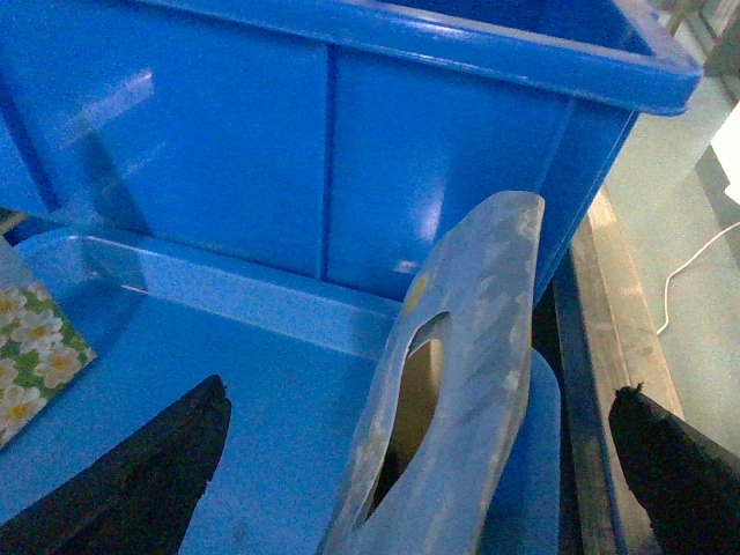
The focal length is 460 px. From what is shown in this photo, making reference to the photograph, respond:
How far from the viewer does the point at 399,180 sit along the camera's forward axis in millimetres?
217

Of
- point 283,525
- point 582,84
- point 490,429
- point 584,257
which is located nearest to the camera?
point 490,429

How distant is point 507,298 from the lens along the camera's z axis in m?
0.088

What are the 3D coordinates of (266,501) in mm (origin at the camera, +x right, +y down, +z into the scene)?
(-52, 98, 211)

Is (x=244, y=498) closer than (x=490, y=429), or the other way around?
(x=490, y=429)

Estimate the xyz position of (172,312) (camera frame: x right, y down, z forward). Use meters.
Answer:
(-0.126, 0.016, 0.281)

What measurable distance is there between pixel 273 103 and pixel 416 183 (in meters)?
0.073

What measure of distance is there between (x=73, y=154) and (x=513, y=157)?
0.785ft

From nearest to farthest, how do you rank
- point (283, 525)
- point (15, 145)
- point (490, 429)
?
1. point (490, 429)
2. point (283, 525)
3. point (15, 145)

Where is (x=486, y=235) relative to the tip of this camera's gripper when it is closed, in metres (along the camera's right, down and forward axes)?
(0.015, -0.035, 0.005)

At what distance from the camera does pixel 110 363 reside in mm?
251

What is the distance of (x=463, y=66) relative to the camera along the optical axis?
0.169 metres

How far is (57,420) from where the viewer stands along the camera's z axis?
0.740ft

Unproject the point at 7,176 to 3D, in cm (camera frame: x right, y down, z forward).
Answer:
(-22.9, -6.8, 28.4)

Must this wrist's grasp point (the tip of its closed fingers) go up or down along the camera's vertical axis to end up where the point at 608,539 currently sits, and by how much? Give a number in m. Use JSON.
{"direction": "down", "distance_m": 0.084}

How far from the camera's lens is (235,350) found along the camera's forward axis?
0.265 meters

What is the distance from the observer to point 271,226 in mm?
256

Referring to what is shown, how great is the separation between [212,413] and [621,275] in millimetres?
309

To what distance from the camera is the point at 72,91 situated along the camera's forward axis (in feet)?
0.758

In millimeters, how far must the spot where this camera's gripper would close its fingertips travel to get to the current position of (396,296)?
168

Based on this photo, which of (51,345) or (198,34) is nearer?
(198,34)

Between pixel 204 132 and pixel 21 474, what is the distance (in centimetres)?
17.8

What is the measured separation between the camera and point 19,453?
21.3cm

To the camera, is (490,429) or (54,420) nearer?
(490,429)

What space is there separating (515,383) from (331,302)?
0.189m

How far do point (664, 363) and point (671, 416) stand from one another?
21.6cm

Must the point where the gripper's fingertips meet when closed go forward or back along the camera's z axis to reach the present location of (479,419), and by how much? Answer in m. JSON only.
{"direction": "back", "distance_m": 0.027}
